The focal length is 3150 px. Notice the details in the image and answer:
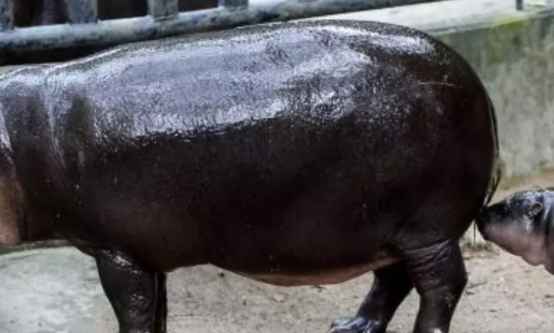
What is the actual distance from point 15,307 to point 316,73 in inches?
88.5

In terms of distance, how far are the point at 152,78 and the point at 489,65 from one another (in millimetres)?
3804

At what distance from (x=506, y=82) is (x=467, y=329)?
8.37ft

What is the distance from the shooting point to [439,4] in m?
16.7

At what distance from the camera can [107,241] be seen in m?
10.8

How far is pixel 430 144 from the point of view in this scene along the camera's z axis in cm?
1067

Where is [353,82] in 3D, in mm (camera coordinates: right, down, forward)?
(256, -281, 10575)

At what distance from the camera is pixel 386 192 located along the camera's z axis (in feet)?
34.9

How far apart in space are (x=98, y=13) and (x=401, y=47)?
286cm

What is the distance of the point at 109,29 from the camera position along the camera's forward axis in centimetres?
1265

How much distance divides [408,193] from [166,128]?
872 millimetres

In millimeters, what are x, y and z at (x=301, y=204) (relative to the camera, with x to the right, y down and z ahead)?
(82, 128, 10628)

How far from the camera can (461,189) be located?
10890mm

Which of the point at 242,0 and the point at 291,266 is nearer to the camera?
the point at 291,266

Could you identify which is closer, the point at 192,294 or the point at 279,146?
the point at 279,146

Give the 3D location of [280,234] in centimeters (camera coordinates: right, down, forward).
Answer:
(1, 23, 1070)

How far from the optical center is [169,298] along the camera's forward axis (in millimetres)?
12686

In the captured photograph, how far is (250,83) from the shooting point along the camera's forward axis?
10590 mm

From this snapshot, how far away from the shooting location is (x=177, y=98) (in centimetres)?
1056

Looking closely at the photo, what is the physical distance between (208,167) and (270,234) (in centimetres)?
35

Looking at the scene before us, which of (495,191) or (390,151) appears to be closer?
(390,151)
